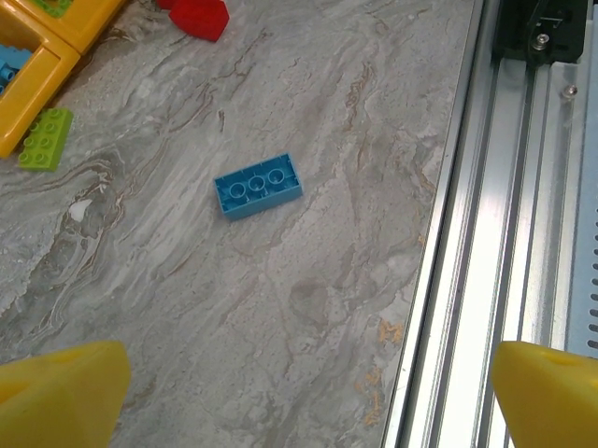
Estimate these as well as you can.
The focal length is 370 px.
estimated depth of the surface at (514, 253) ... 27.2 cm
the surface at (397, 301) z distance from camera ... 26.8 cm
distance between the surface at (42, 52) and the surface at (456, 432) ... 45.5 cm
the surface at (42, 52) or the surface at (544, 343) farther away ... the surface at (42, 52)
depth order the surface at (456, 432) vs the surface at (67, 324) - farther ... the surface at (67, 324)
